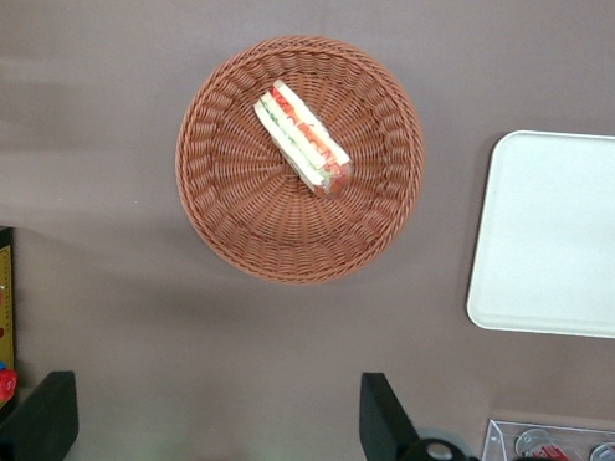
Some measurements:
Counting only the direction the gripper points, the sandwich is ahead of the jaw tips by 37.8 centimetres.
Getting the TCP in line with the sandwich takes 6.2 centimetres to the right and 8.3 centimetres up.
